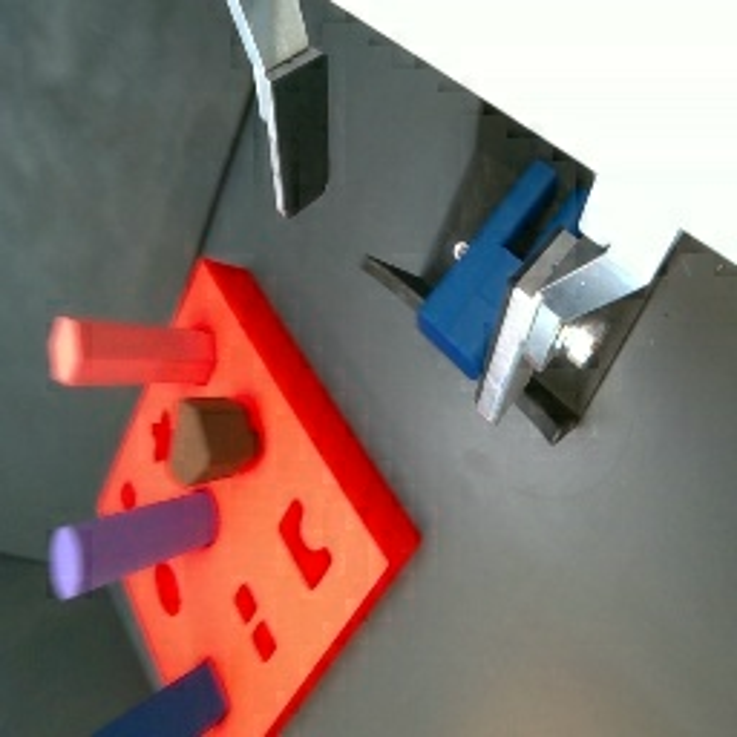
Between pixel 44,473 and pixel 346,548, what's the distance? Use centimetres. Use a full sentence.
Measured in 3D, the distance from pixel 44,473 to pixel 346,548 is 37.3 cm.

How far apart, point to point, are pixel 562,87 and pixel 50,580? Use centimetres. Use a full sentence.
In the real scene, pixel 562,87 and pixel 50,580 are separated by 60.5 cm, point to point.

what depth is pixel 50,580 at
Use centimetres. Tell me briefly.
By my estimate, pixel 50,580 is 49.6 cm from the camera.

Can you tell if pixel 82,427 is more than 20 cm away from the camera? Yes or no?
Yes

